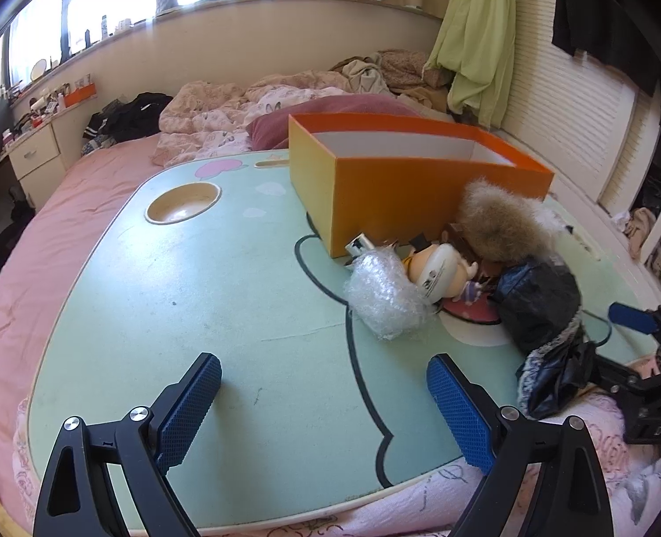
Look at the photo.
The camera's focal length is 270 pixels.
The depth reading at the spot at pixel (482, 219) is 137 millimetres.
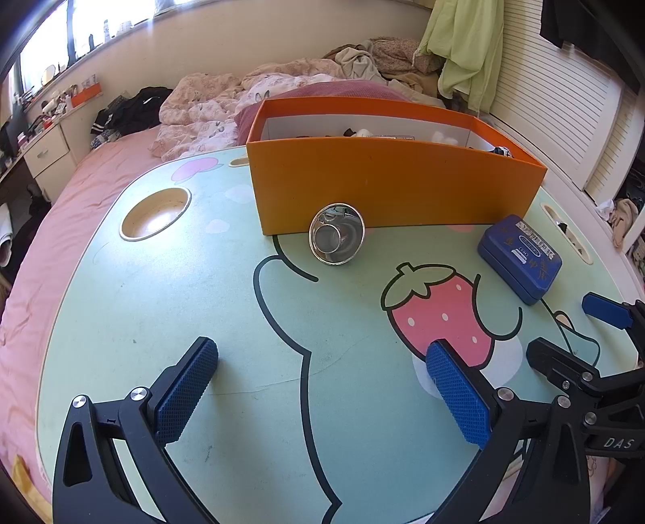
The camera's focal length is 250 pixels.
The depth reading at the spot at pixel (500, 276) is 144 millimetres.
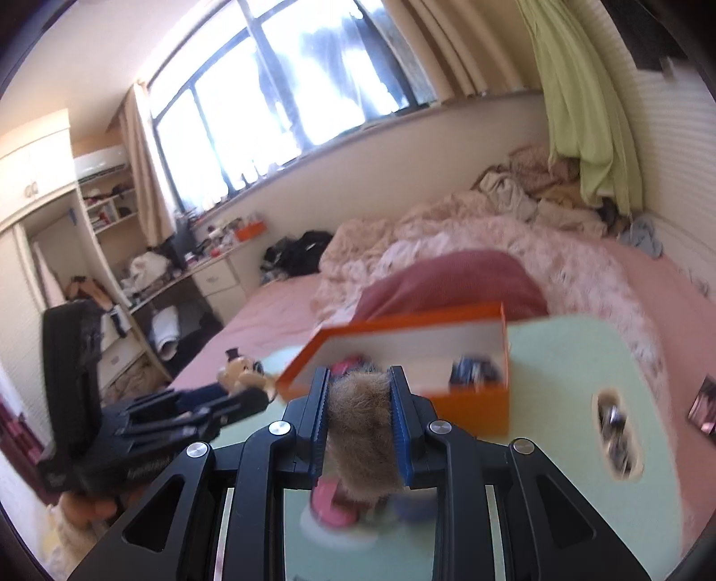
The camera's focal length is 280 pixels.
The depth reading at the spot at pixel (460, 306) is 379 millimetres.
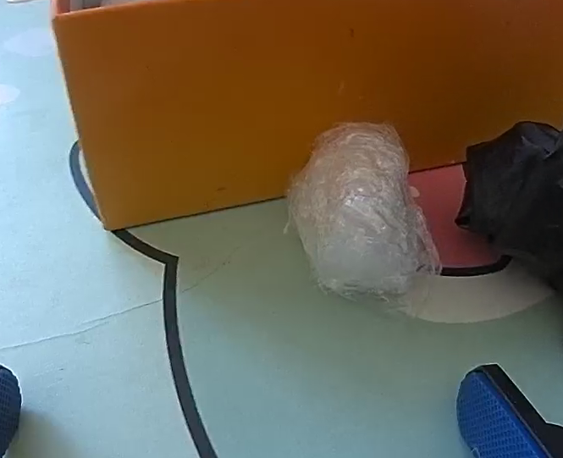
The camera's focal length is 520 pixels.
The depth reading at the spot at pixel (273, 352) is 123 millimetres.
